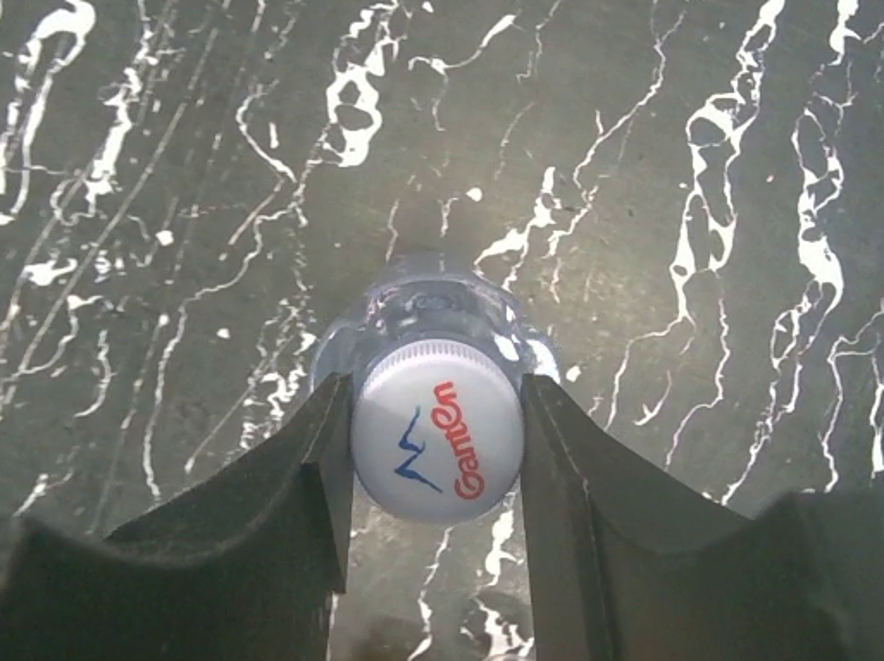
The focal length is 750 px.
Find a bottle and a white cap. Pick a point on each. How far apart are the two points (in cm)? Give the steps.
Bottle: at (433, 341), depth: about 13.3 cm
White cap: at (438, 413), depth: about 13.1 cm
Difference in the image plane: about 1.3 cm
Depth difference = 13.3 - 13.1 = 0.2 cm
Straight-line distance = sqrt(difference in the image plane^2 + depth difference^2) = sqrt(1.3^2 + 0.2^2) = 1.3 cm
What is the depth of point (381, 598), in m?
0.338
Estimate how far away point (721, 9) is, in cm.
32.6
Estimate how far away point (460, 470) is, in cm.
13.4
